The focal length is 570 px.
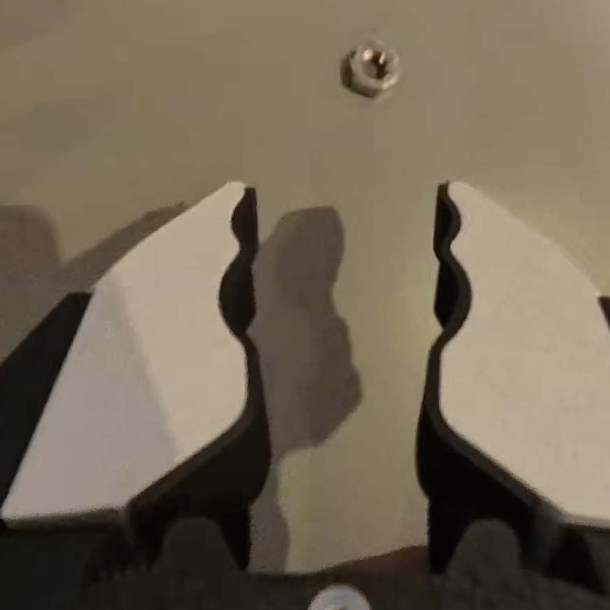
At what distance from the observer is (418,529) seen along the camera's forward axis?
202mm

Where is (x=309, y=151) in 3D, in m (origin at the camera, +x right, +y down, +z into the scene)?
(0.002, -0.056, 0.195)

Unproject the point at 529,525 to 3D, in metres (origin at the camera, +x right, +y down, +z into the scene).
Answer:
(0.026, 0.024, 0.066)

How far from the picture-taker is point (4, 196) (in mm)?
193

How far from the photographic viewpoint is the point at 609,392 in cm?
7.5

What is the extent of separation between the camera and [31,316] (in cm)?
19.5

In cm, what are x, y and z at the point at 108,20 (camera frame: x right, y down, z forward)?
(-6.7, -10.1, 19.1)

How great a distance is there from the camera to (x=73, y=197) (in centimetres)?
19.3

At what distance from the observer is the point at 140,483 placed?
0.069 meters

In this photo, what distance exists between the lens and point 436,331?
20.0 centimetres

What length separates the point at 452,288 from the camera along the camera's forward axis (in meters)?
0.097

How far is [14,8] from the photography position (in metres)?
0.190
